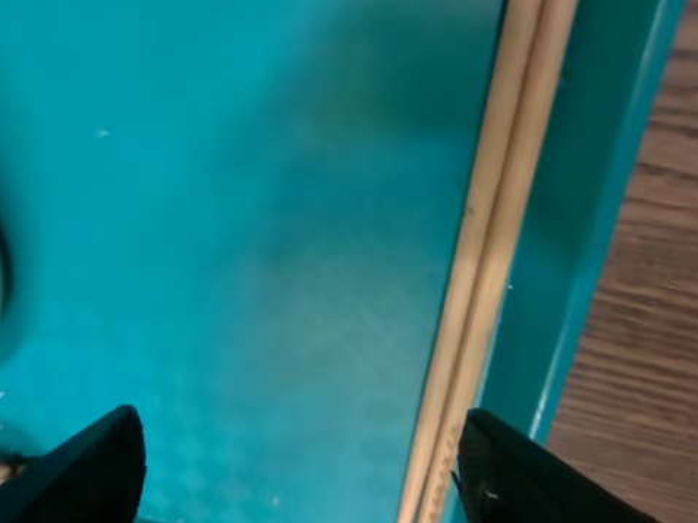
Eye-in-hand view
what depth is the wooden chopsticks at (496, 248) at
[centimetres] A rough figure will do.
Roughly 13 cm from the viewpoint.
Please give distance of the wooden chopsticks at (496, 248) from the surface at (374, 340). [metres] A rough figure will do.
Straight line: 0.05 m.
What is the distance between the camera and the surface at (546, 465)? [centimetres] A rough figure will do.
I'd say 7 cm.
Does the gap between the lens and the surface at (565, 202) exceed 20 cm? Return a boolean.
false
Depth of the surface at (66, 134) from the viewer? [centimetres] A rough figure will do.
Depth: 14 cm.
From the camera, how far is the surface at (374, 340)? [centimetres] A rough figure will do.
Close to 15 cm.
